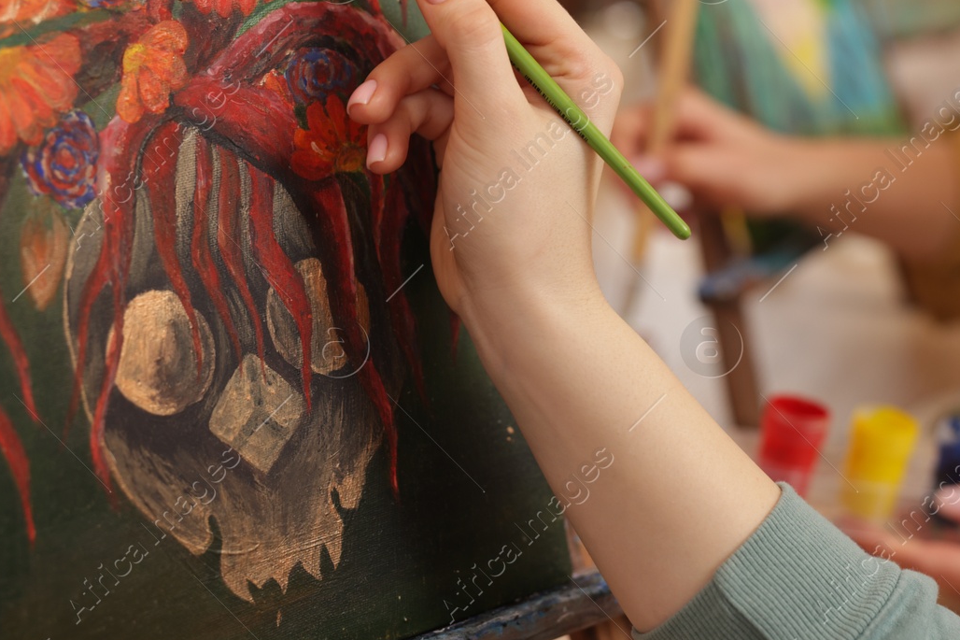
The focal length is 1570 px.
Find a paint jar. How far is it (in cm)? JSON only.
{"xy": [876, 461], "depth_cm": 59.0}
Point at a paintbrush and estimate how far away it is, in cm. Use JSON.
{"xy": [681, 7], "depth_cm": 74.9}
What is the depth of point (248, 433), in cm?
43.2
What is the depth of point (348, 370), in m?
0.448
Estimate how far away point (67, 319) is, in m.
0.410
